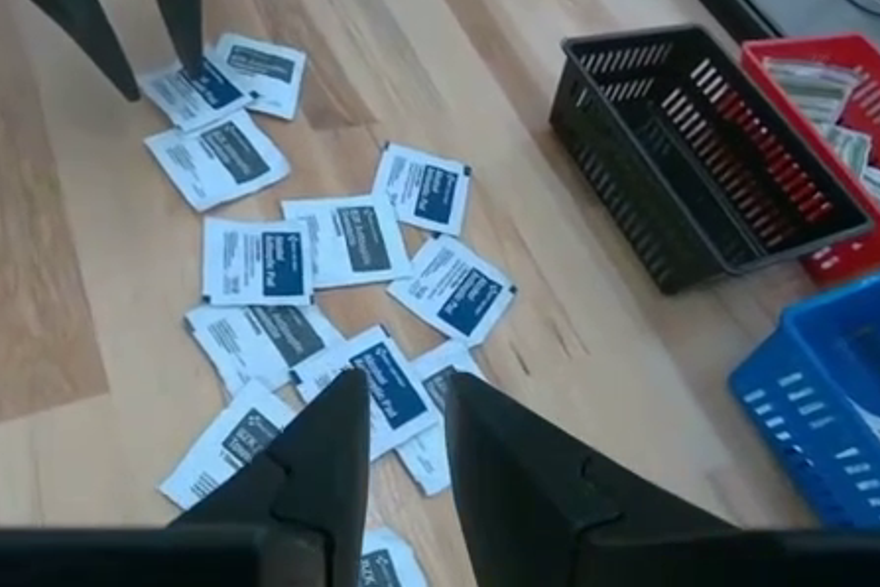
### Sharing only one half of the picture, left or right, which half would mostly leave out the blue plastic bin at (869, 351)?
Left.

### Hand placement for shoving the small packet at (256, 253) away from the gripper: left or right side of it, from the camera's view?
Right.

